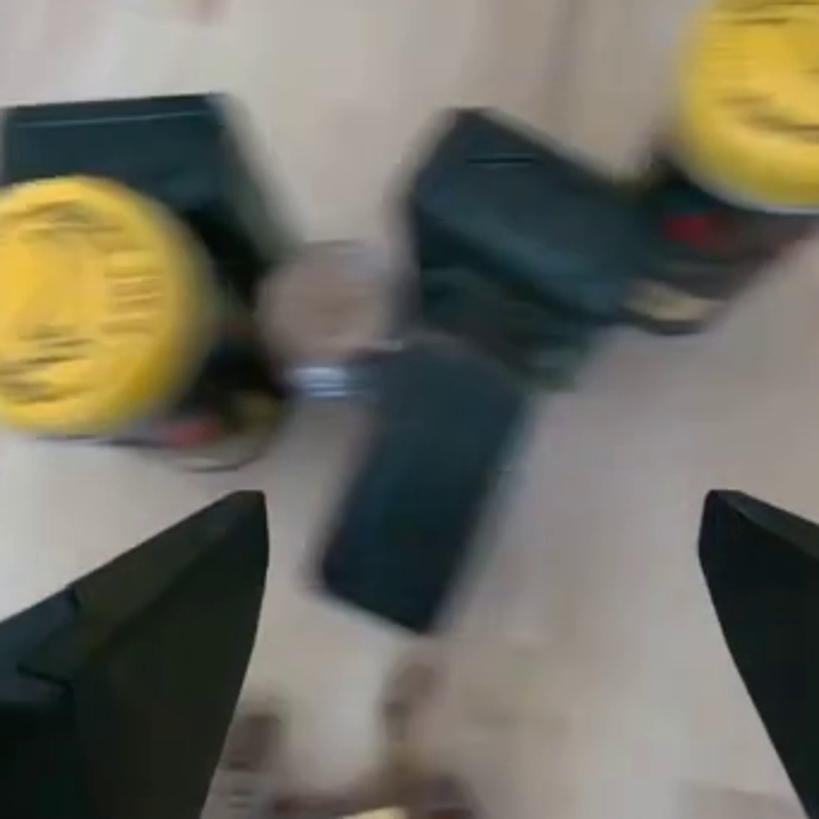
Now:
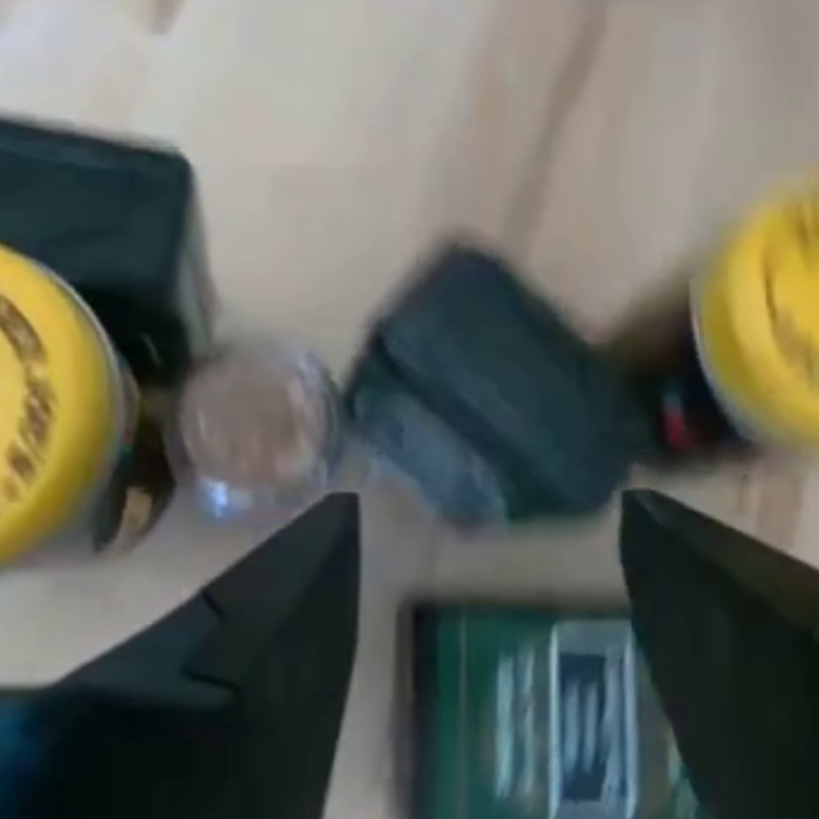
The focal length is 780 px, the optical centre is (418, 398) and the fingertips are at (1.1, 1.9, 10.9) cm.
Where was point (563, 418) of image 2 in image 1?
[572, 240]
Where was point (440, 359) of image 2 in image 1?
[455, 207]
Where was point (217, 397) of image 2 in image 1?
[291, 291]
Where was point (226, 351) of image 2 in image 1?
[300, 255]
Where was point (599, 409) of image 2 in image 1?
[608, 226]
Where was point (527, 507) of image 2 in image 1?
[559, 329]
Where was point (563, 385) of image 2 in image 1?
[567, 211]
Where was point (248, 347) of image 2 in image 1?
[317, 248]
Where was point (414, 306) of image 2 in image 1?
[428, 172]
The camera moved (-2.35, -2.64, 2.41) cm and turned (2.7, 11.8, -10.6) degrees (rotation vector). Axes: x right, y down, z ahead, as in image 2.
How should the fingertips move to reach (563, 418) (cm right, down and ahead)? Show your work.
Match in image 1: (572, 240)
Lens distortion: small
With the camera's turn undone = (572, 240) rotated by (-2.7, -11.8, 10.6) degrees = (432, 296)
Disparity in x = 432 - 563 = -131 px
Pixels from centre = 432 - 418 = 14 px
Depth = (focal length · move right - pixels from centre · move ahead) / disparity = (780 · (-2.35) - 14 · 2.41) / (-131) = (-1833 - 33.74) / (-131) = -1866.74 / (-131) = 14.2 cm
Right of the camera = (x - centre x) · depth / focal length = (563 - 418) · 14.2 / 780 = 2.6 cm
Down from the camera = (y - centre y) · depth / focal length = (418 - 398) · 14.2 / 780 = 0.4 cm
From the fingertips = (right, down, depth) - fingertips = (2.6, 0.4, 14.2) - (1.1, 1.9, 10.9) = (1.5, -1.5, 3.3) cm
If I closed now, would that point be between the fingertips? no
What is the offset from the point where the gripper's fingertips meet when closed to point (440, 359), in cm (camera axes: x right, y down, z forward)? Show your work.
Match in image 1: (455, 207)
Lens distortion: small
With the camera's turn undone = (455, 207) rotated by (-2.7, -11.8, 10.6) degrees = (326, 239)
Disparity in y = 239 - 359 = -120 px
Pixels from centre = 239 - 398 = -159 px
Depth = (focal length · move down - pixels from centre · move ahead) / disparity = (780 · (-2.64) - (-159) · 2.41) / (-120) = (-2059.2 - (-383.19)) / (-120) = -1676.01 / (-120) = 14.0 cm
Right of the camera = (x - centre x) · depth / focal length = (440 - 418) · 14.0 / 780 = 0.4 cm
Down from the camera = (y - centre y) · depth / focal length = (359 - 398) · 14.0 / 780 = -0.7 cm
From the fingertips = (right, down, depth) - fingertips = (0.4, -0.7, 14.0) - (1.1, 1.9, 10.9) = (-0.7, -2.6, 3.1) cm
If I closed now, would that point be between the fingertips? no
